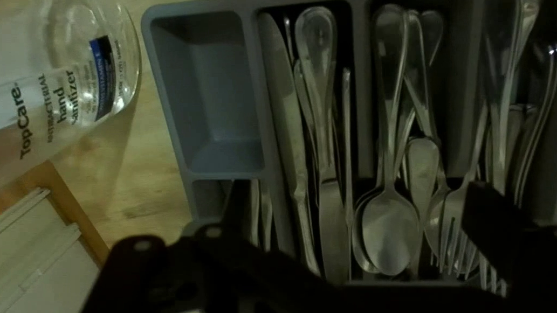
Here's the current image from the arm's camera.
The grey tray at (224, 86) lies at roughly 30 cm from the camera.
Measured in 3D, the distance from the spot at (394, 240) to the grey tray at (224, 86) is 17 cm.
Seen from the camera, of the spot at (40, 41) and the spot at (315, 255) the further one is the spot at (315, 255).
Of the two, the spot at (164, 153) and the spot at (167, 52), the one nearest the camera is the spot at (167, 52).
From the lens, the spot at (441, 220) is about 30 cm away.
Seen from the camera, the spot at (184, 109) lies at a depth of 28 cm.
In camera coordinates, the spot at (394, 240) has a depth of 30 cm.
